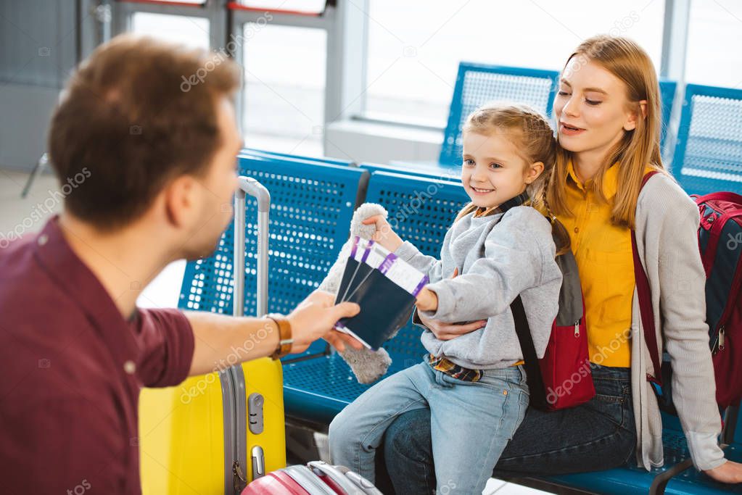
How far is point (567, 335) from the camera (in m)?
1.99
